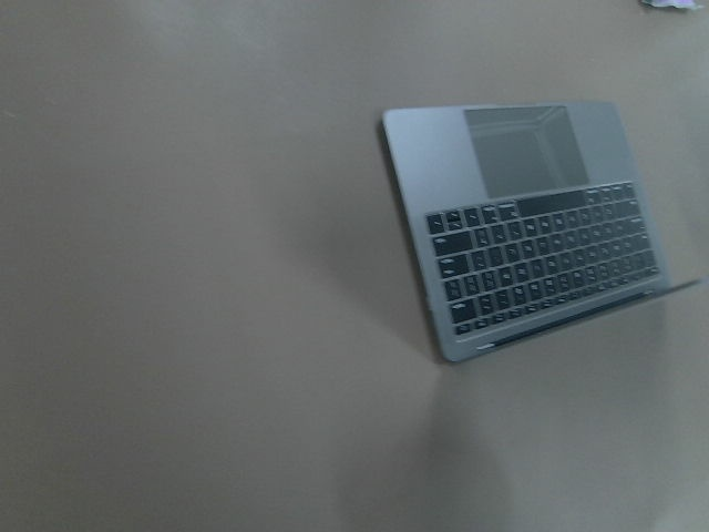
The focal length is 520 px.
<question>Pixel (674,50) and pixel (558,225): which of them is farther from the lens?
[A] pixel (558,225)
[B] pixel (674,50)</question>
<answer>B</answer>
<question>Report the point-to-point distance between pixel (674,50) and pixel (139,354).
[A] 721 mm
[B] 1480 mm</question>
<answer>A</answer>
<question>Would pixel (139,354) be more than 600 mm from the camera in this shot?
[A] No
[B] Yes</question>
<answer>A</answer>
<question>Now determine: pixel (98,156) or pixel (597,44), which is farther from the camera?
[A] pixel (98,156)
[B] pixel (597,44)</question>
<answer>B</answer>
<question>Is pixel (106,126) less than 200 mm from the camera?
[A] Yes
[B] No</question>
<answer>B</answer>
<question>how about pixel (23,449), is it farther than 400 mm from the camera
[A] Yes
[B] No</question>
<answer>B</answer>
